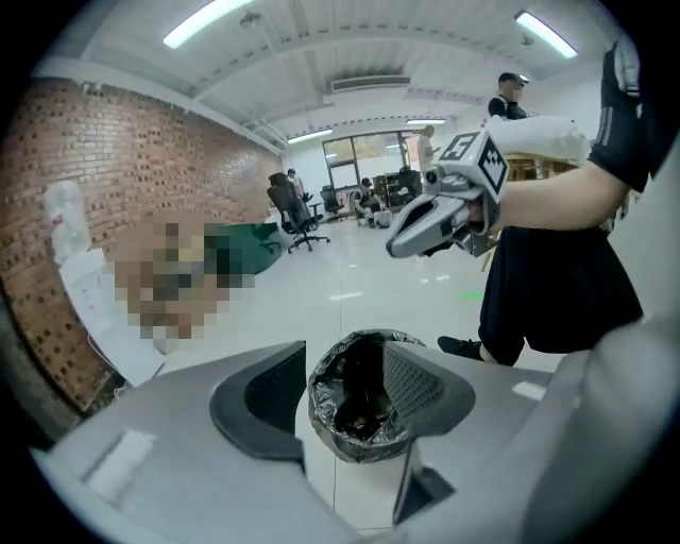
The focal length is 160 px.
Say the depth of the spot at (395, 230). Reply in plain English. 0.21 m from the camera.
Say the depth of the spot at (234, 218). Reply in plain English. 2.22 m from the camera.
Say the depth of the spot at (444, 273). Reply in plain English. 1.08 m from the camera.
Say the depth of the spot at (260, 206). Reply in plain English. 3.08 m from the camera.
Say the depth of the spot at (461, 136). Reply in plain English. 0.15 m from the camera.
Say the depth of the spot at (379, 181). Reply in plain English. 3.96 m from the camera.
